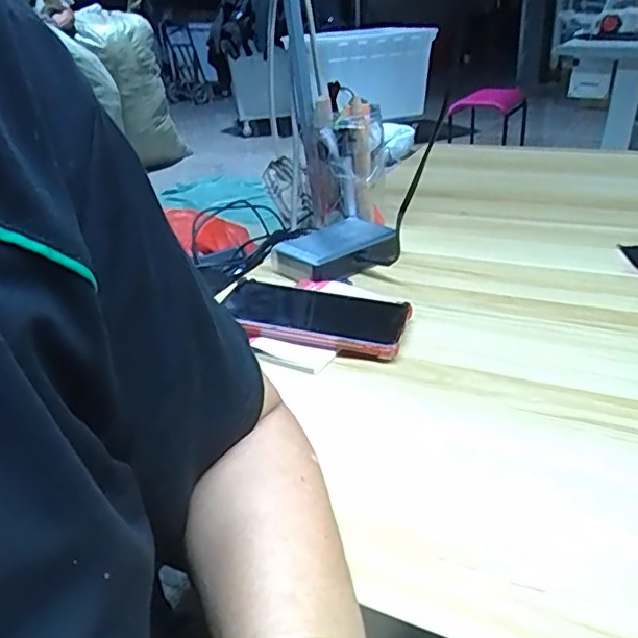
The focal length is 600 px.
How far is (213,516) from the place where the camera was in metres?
0.260

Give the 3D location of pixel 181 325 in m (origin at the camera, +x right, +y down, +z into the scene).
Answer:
(-0.055, 0.003, 0.241)

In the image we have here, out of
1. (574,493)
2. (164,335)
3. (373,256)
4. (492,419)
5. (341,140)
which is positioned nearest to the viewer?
(164,335)

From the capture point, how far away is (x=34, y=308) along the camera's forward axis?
0.171 metres

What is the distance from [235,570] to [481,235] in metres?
0.577

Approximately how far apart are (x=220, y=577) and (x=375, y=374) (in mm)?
263

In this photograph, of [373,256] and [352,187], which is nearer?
[373,256]

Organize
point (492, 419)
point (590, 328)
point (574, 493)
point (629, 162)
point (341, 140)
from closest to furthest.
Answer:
1. point (574, 493)
2. point (492, 419)
3. point (590, 328)
4. point (341, 140)
5. point (629, 162)

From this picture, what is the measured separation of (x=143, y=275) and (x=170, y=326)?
0.082 ft

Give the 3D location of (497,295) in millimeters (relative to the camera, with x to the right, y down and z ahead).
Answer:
(174, -23, 580)

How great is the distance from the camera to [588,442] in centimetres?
39.0

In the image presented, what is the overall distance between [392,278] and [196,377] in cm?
41.1

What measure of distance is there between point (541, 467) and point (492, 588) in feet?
0.365

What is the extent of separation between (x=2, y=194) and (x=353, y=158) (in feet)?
1.888

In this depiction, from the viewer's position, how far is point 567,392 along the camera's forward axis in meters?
0.430

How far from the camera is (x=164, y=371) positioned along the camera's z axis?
24.0cm

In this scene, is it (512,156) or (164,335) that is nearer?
(164,335)

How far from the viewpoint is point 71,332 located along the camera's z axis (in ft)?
0.588

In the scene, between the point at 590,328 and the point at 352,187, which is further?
the point at 352,187

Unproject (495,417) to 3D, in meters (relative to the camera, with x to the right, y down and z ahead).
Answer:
(0.125, 0.070, 0.424)

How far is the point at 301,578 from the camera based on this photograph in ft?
0.716

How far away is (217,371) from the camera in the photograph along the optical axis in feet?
0.856

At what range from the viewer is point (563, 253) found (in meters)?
0.654
